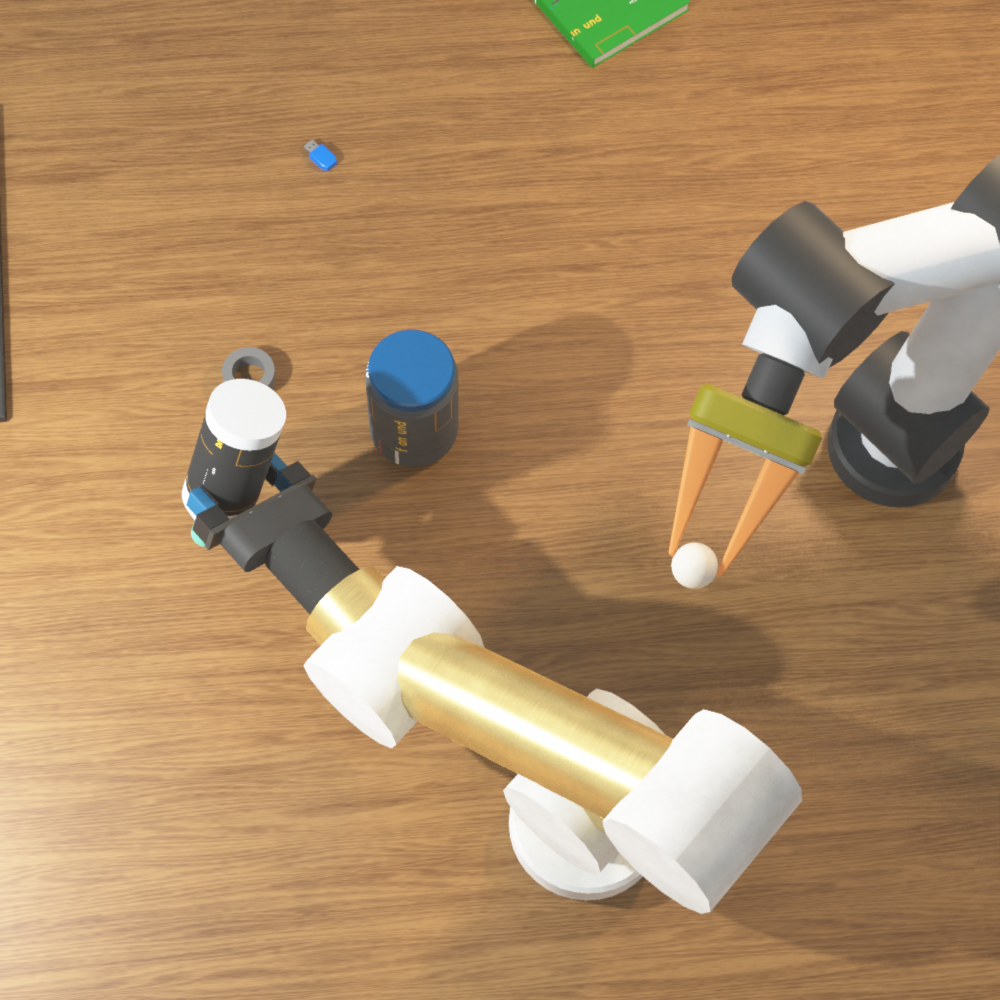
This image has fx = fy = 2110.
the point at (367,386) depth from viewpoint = 6.4 feet
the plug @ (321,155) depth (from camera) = 7.1 feet
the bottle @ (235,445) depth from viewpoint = 5.9 feet
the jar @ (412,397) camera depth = 6.3 feet
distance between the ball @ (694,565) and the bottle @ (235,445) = 1.3 feet
